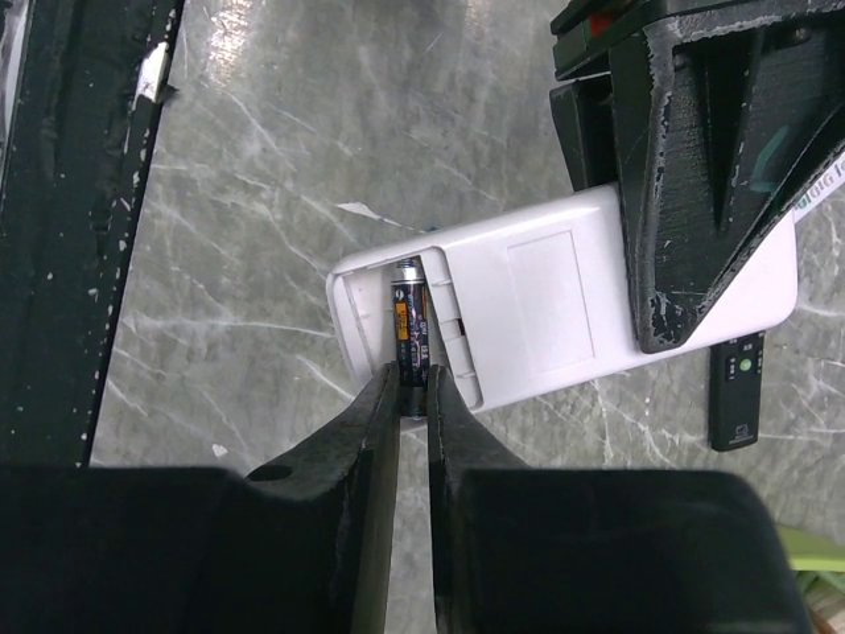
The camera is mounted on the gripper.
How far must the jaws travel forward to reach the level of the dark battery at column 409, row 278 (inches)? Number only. 0.6
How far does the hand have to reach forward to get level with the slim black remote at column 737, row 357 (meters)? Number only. 0.139
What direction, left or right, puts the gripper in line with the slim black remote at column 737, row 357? right
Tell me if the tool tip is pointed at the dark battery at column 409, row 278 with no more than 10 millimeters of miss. No.
